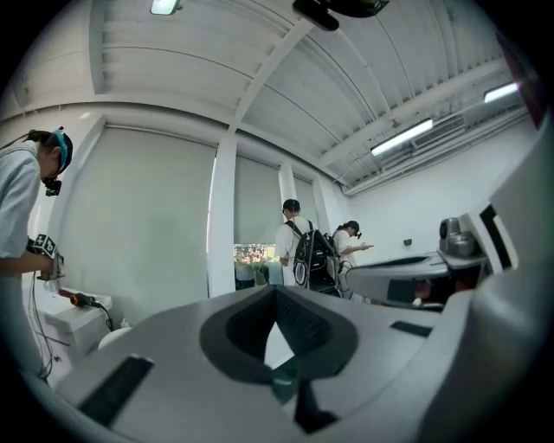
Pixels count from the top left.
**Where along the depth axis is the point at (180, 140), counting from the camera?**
Approx. 118.5 cm

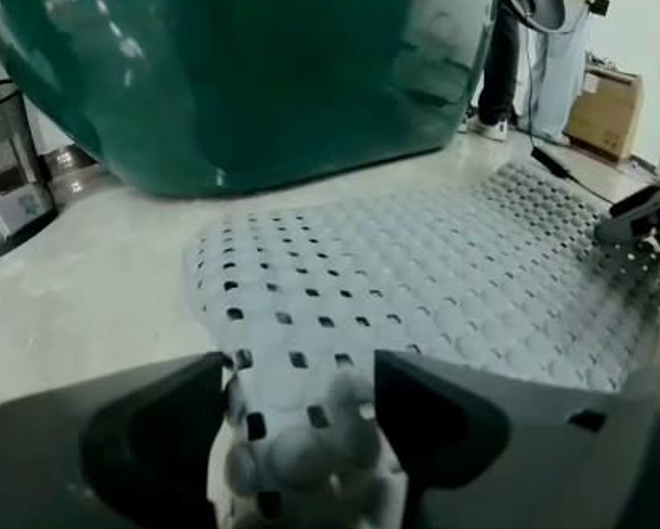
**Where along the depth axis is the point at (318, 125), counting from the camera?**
Approx. 29.9 cm

